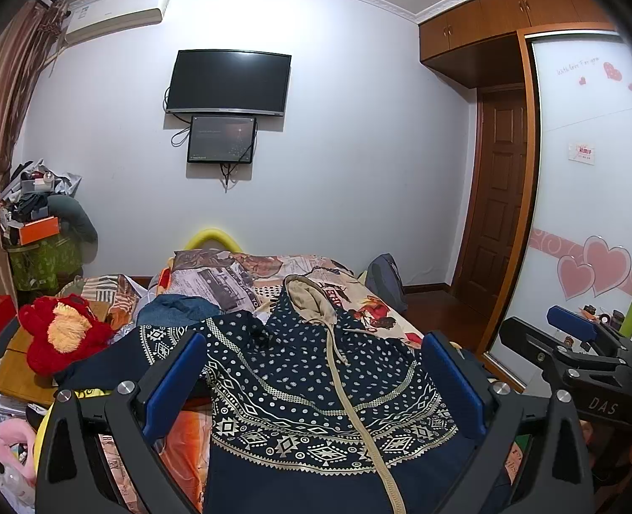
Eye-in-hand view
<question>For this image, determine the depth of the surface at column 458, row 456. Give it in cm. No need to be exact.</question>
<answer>24</answer>
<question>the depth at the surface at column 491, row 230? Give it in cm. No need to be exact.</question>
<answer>179</answer>
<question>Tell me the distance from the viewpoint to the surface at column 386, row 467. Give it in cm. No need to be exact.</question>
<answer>23</answer>
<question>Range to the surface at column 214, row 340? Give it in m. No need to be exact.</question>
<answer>0.45</answer>
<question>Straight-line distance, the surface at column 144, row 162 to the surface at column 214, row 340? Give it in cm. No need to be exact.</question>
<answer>139</answer>
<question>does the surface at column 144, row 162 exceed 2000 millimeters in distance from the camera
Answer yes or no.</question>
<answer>No</answer>
